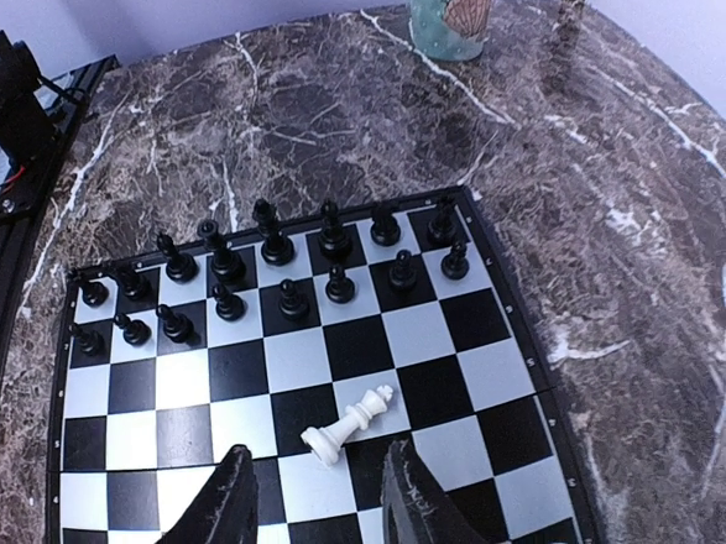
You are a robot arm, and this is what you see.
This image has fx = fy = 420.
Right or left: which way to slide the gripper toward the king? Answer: Right
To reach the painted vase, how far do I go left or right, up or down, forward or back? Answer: Right: 0.122 m; up: 0.149 m; forward: 0.332 m
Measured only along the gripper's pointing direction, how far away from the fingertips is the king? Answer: 0.068 m
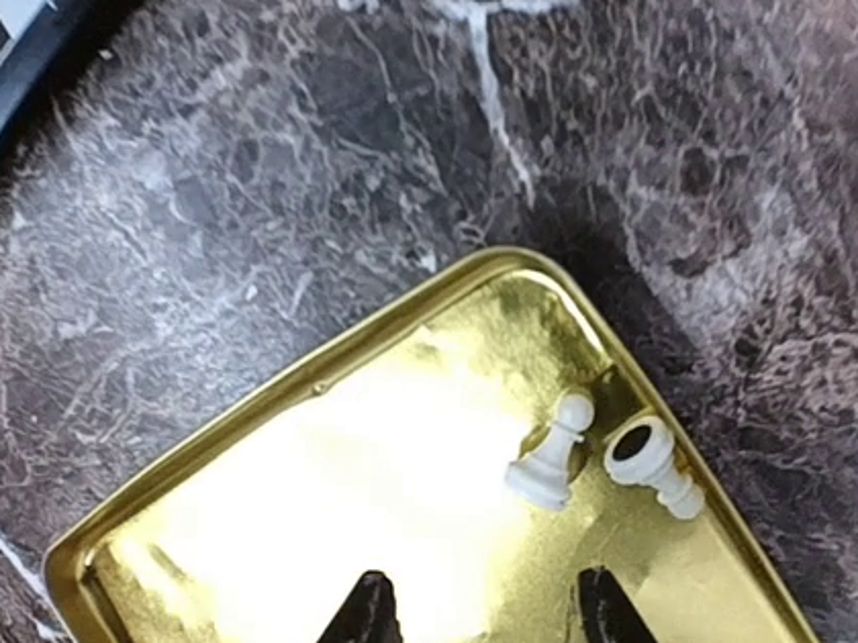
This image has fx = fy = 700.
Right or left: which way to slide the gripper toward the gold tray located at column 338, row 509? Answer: Left
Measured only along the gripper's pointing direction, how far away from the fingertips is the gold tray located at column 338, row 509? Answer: 0.052 m
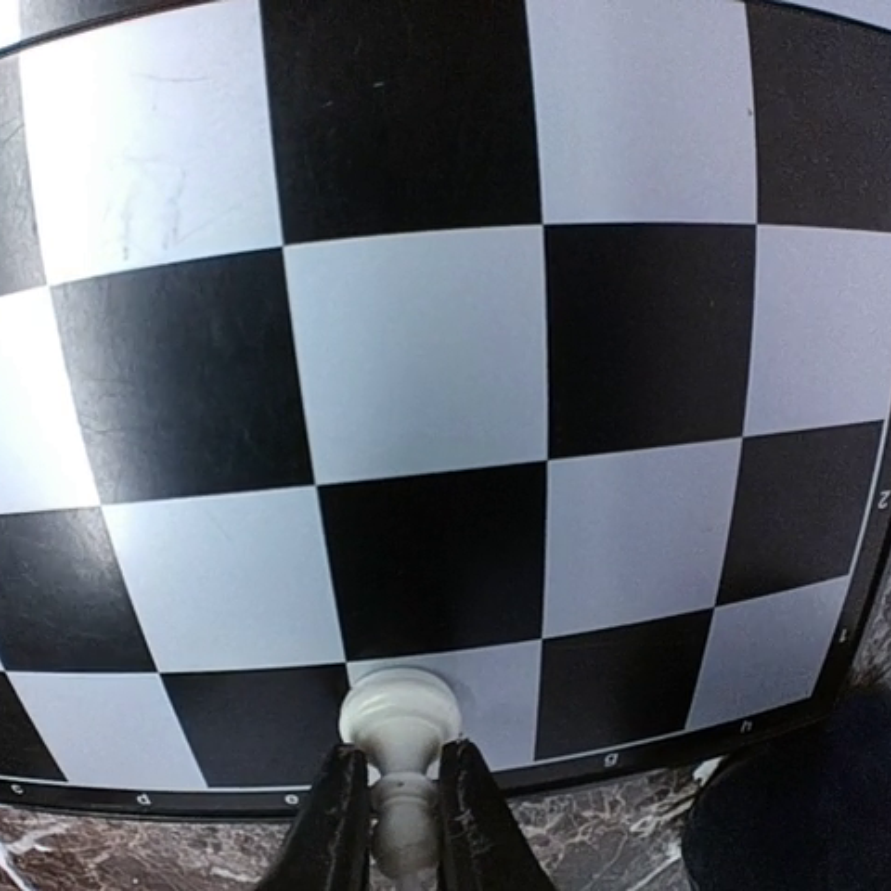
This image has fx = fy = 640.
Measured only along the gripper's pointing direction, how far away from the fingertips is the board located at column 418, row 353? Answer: 0.014 m
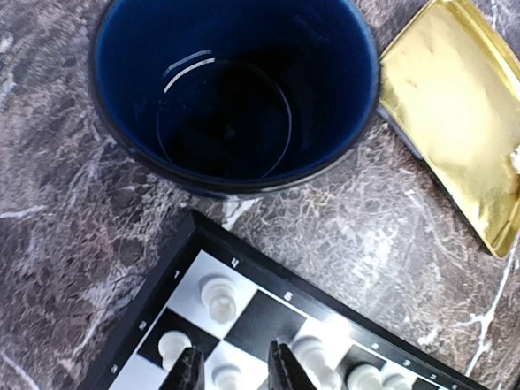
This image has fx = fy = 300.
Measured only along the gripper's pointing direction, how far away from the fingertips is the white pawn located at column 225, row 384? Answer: 0.021 m
